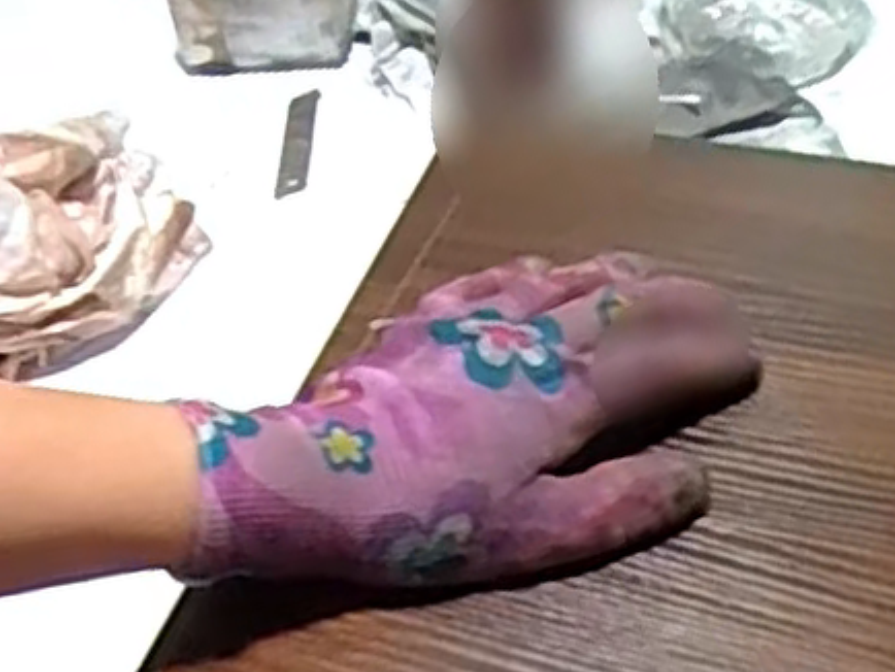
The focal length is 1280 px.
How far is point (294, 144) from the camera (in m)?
0.721
